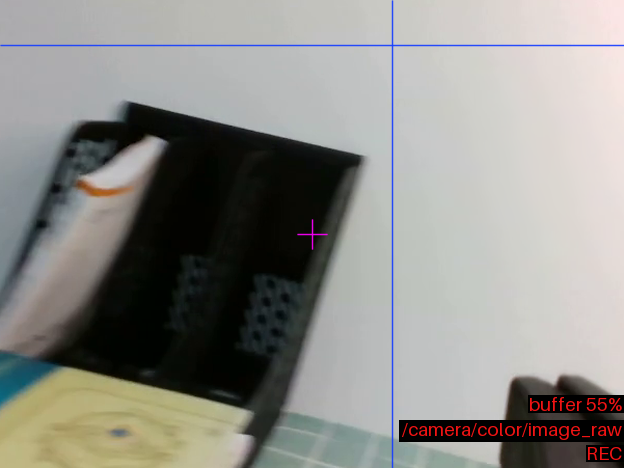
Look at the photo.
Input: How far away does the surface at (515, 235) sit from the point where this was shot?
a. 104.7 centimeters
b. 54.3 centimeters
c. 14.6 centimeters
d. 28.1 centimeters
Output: b.
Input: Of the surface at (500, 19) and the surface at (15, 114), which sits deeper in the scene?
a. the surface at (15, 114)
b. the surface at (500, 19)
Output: a.
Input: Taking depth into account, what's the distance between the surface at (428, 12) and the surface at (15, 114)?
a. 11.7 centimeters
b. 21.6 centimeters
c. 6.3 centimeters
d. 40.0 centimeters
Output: d.
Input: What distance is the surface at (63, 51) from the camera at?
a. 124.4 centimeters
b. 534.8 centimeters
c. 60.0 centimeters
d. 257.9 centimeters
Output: c.
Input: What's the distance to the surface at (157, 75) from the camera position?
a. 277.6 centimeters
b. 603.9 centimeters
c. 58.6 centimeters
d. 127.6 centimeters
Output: c.
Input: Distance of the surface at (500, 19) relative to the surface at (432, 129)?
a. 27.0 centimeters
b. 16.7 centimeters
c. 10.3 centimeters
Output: c.
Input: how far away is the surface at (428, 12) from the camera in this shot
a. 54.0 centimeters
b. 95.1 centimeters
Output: a.
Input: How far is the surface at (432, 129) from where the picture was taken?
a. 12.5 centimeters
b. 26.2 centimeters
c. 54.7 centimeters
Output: c.
